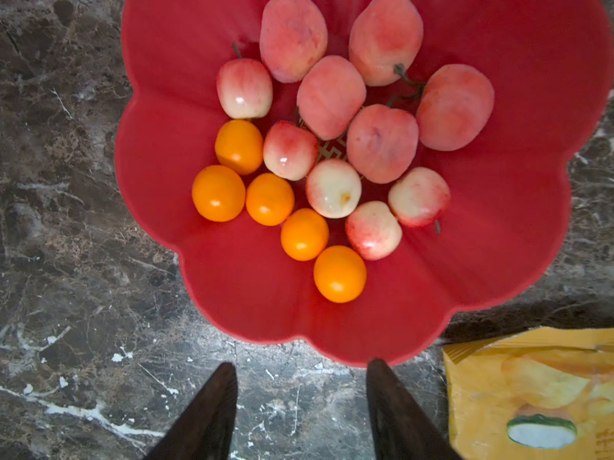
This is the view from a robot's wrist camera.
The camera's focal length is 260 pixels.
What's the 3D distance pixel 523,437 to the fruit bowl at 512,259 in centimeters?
12.9 cm
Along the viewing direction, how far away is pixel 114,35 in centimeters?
18.8 cm
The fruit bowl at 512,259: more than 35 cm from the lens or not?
no
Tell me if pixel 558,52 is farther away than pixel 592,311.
no
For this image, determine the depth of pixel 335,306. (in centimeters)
16.8 cm
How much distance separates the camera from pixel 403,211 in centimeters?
15.8 cm
